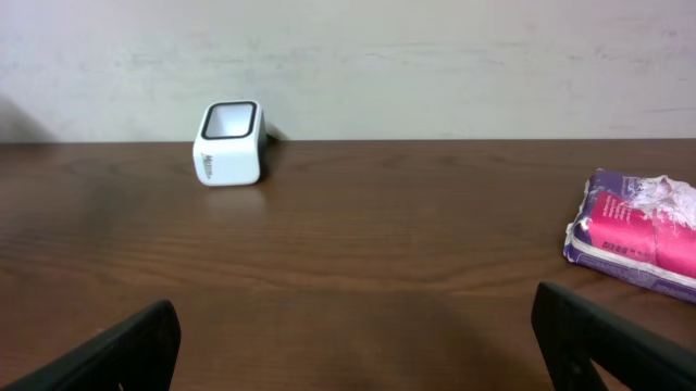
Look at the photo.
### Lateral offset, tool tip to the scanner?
0.156 m to the left.

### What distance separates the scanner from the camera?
About 0.470 m.

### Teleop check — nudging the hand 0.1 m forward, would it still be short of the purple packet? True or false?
True.

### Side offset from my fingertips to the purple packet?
0.245 m to the right.

